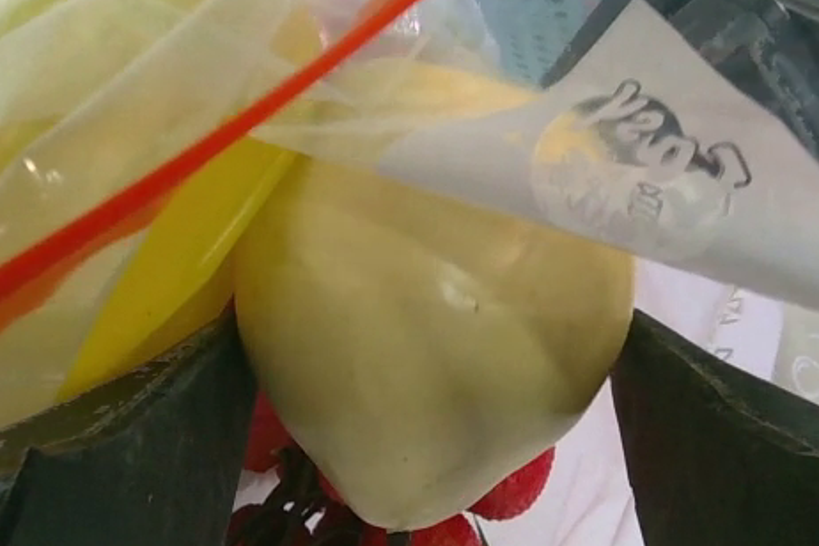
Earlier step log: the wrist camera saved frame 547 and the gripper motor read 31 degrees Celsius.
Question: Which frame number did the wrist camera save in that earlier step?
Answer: The wrist camera saved frame 547.

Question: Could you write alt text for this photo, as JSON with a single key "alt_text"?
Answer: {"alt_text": "A smooth pale yellow object between two dark gripper fingers, with clear plastic packaging above and bumpy red items below."}

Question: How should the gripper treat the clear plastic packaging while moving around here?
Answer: It should move slowly and keep its fingers clear of the thin plastic so the packaging doesn't snag or tear.

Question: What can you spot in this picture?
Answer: I can see a smooth pale yellow object between two dark gripper fingers, clear plastic packaging with a red strip, a bright yellow item, and some bumpy red things underneath.

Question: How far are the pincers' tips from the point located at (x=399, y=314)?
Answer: 3.6 cm

